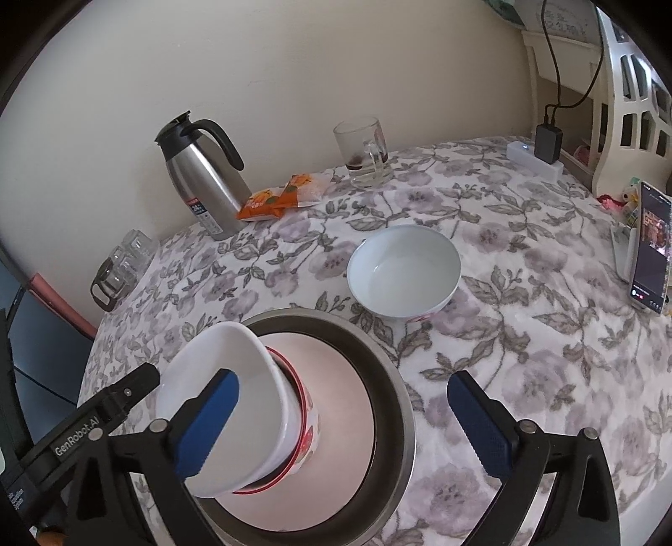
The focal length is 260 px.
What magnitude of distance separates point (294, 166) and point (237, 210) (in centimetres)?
18.0

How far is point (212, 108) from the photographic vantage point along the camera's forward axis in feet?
1.320

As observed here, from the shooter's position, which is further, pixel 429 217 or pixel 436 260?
pixel 429 217

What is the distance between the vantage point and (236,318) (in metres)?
0.354

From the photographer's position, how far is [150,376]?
137mm

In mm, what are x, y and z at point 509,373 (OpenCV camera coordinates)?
(160, 73, 199)

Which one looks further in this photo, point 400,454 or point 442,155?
point 442,155

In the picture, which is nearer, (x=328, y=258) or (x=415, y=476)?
(x=415, y=476)

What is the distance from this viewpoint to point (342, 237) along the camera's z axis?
0.374 metres

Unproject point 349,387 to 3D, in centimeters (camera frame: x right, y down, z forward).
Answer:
(0.7, 6.9, 18.8)

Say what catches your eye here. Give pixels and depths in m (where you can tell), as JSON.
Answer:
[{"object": "white bowl", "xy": [260, 413]}, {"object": "steel-rimmed plate", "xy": [378, 349], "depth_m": 0.196}]

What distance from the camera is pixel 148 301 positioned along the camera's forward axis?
48.8 centimetres

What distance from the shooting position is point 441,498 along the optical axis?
0.517 feet

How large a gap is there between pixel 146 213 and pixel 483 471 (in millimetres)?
919

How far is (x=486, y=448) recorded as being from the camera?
0.220 ft

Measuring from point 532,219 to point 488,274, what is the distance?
13.3cm

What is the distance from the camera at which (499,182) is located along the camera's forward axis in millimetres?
343

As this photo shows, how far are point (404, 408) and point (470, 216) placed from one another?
0.929 ft
